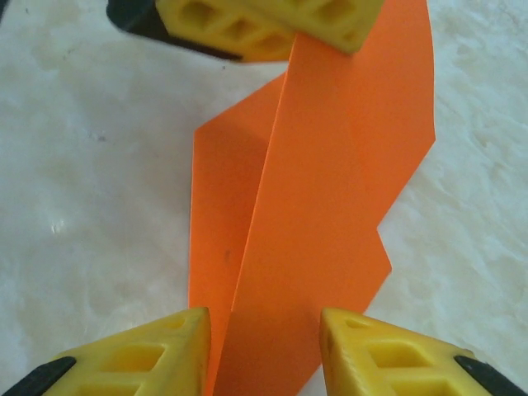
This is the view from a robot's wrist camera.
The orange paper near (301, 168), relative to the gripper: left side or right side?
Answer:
right
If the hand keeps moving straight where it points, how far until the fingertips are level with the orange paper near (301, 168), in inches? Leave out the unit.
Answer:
0.8
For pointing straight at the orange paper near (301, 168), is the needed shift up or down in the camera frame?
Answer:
up
